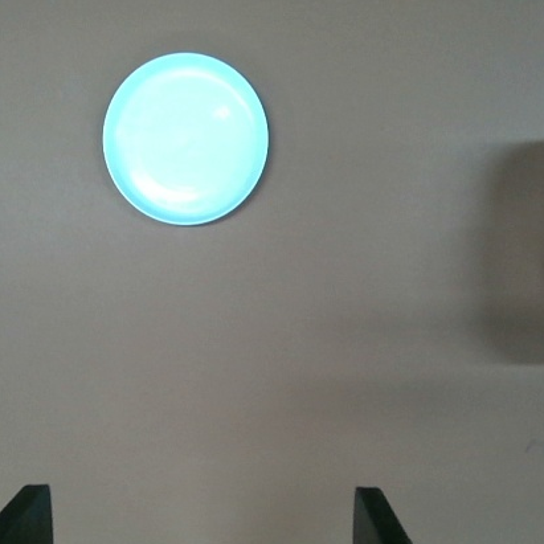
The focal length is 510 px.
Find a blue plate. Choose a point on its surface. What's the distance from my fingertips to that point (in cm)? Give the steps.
Where the fingertips would meet: pixel (202, 516), depth ≈ 16.4 cm
Blue plate: pixel (184, 123), depth ≈ 57.8 cm
Forward = object depth - fingertip depth = 57.8 - 16.4 = 41.4 cm
Right of the fingertips ≈ -4.6 cm
Down from the fingertips ≈ -28.6 cm
Straight-line distance = √(forward² + right² + down²) = √(41.4² + (-4.6)² + (-28.6)²) = 50.5 cm
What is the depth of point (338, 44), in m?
0.566
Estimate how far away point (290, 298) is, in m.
0.607
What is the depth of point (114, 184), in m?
0.596
